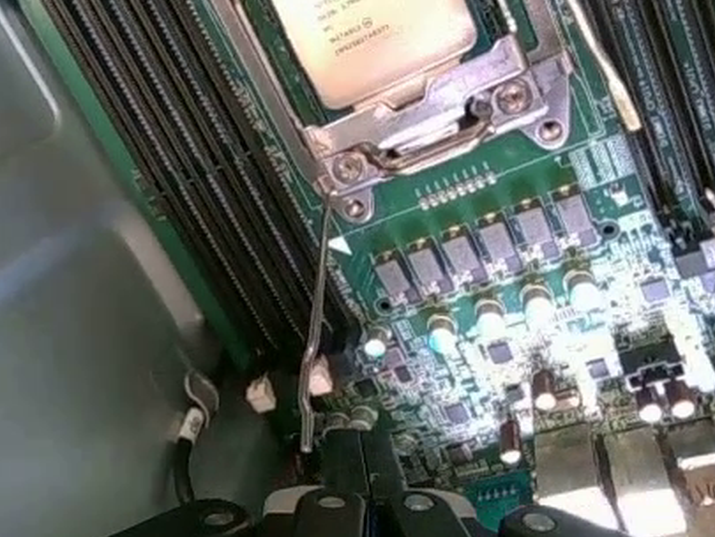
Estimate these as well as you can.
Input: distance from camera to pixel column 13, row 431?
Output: 15.1 cm
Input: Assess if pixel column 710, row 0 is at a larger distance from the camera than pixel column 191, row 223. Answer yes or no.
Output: no
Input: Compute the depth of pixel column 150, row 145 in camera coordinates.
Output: 20.1 cm
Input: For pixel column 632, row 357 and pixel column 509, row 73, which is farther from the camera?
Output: pixel column 632, row 357
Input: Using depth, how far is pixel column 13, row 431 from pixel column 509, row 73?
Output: 14.3 cm
